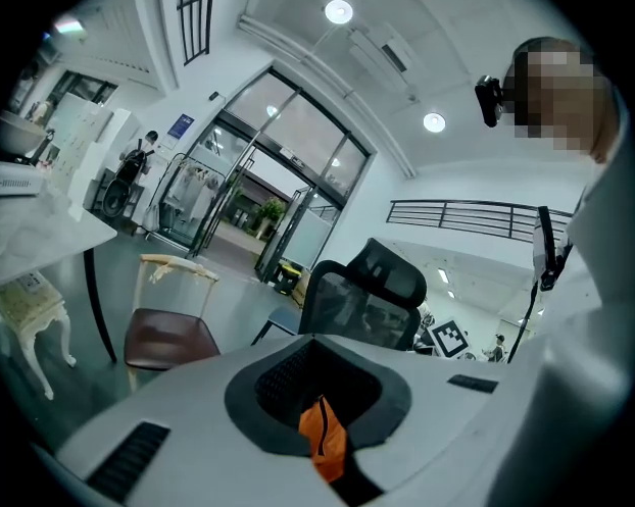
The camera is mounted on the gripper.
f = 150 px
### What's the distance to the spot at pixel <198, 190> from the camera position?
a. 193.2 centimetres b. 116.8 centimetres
a.

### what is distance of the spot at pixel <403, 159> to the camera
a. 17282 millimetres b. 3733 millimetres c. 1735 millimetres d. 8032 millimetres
b.

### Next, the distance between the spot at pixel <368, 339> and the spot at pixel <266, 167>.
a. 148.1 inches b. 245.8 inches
a.

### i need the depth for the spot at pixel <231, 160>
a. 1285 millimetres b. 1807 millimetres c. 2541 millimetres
c.

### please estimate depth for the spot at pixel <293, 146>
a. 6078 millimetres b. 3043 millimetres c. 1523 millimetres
b.

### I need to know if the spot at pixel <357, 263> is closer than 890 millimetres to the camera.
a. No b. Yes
b.

